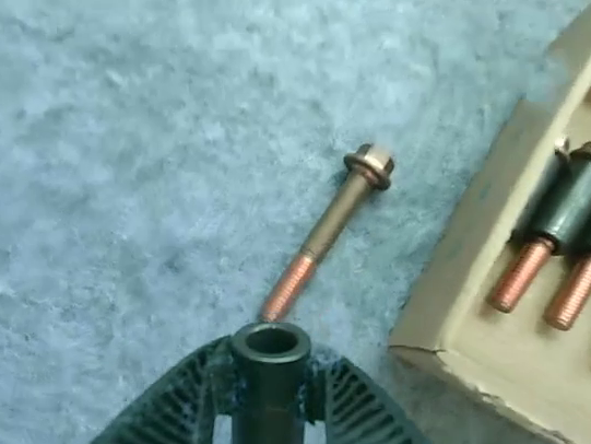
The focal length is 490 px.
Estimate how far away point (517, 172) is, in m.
0.152
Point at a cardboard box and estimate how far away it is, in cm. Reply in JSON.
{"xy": [538, 373], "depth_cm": 18.9}
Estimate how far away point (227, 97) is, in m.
0.193
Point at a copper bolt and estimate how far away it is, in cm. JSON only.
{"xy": [516, 280], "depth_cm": 18.2}
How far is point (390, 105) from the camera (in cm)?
20.0
